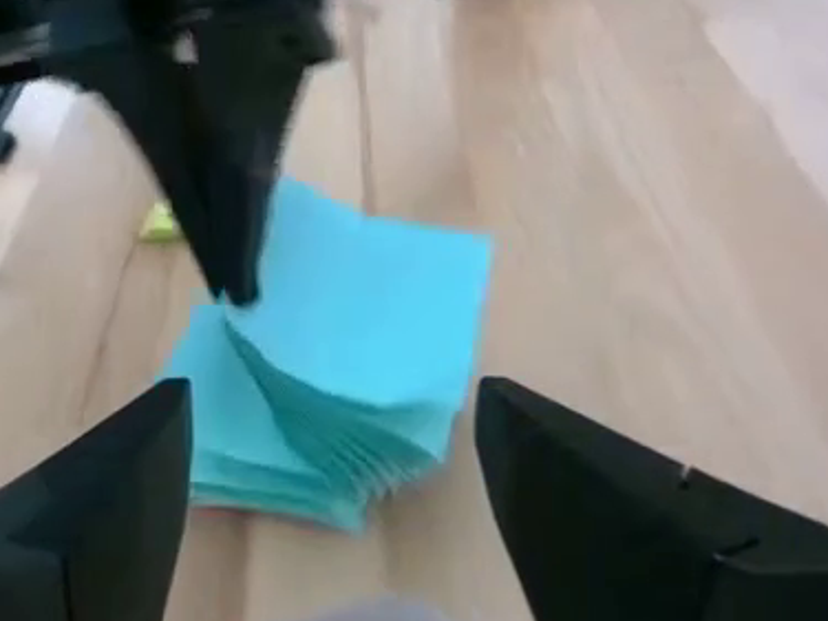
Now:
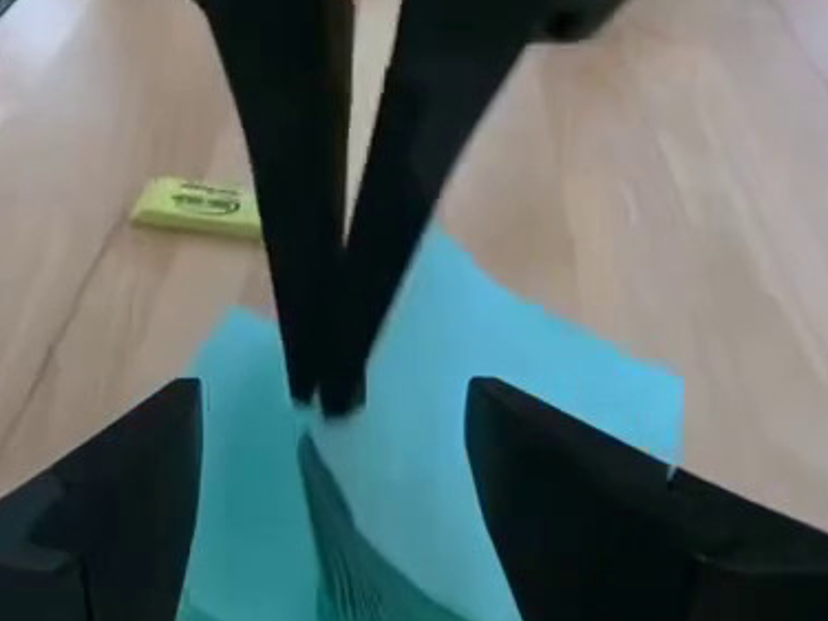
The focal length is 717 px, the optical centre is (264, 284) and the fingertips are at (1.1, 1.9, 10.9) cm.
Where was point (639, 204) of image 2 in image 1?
[526, 143]
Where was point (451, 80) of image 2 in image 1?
[242, 121]
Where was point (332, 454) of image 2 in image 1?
[244, 327]
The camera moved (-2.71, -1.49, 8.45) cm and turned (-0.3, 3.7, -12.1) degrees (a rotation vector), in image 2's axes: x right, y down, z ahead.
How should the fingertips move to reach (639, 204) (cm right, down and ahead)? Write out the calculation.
In image 1: (526, 143)
Lens distortion: small
Without the rotation = (526, 143) rotated by (0.3, -3.7, 12.1) degrees = (499, 194)
Shift in x = 499 - 639 = -140 px
Pixels from centre = 499 - 264 = 235 px
Depth = (focal length × move right - pixels from centre × move ahead) / shift = (717 × (-2.71) - 235 × 8.45) / (-140) = (-1943.07 - 1985.75) / (-140) = -3928.82 / (-140) = 28.1 cm
Right of the camera = (x - centre x) × depth / focal length = (639 - 264) × 28.1 / 717 = 14.7 cm
Down from the camera = (y - centre y) × depth / focal length = (204 - 284) × 28.1 / 717 = -3.1 cm
From the fingertips = (right, down, depth) - fingertips = (14.7, -3.1, 28.1) - (1.1, 1.9, 10.9) = (13.6, -5.0, 17.2) cm
Would closing now pinch that exact spot? no
